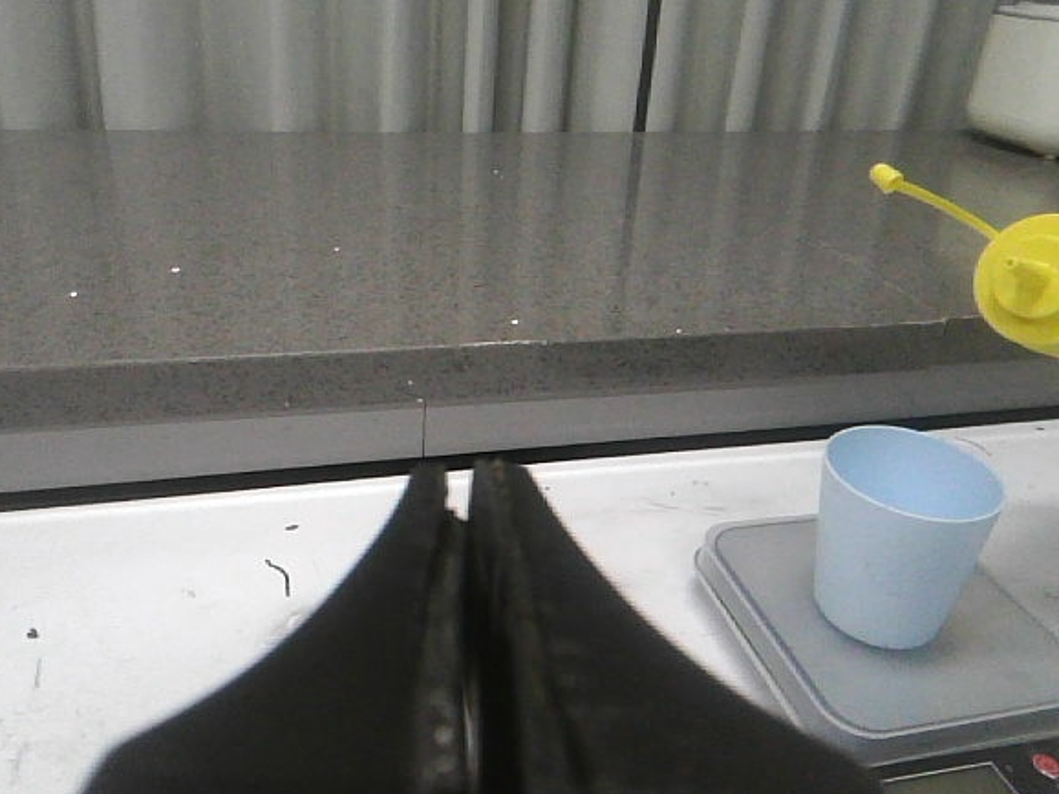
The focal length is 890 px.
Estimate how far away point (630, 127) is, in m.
1.211
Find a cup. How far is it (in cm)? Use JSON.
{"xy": [882, 531], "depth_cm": 38.9}
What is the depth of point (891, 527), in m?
0.385
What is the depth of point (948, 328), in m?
0.643
